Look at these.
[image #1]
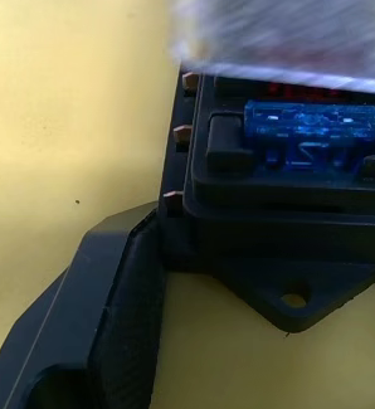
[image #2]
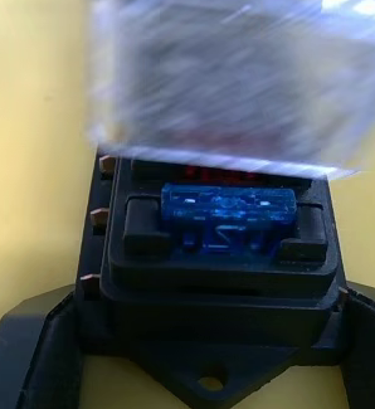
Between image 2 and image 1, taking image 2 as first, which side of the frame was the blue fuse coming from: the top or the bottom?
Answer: the bottom
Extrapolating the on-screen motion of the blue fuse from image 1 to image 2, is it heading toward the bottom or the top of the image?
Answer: the bottom
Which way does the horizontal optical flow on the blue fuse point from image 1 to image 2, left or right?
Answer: left
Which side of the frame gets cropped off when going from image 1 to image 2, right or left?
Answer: left
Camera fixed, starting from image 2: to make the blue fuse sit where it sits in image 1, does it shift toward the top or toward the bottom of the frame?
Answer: toward the top
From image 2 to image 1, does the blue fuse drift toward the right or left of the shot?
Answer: right
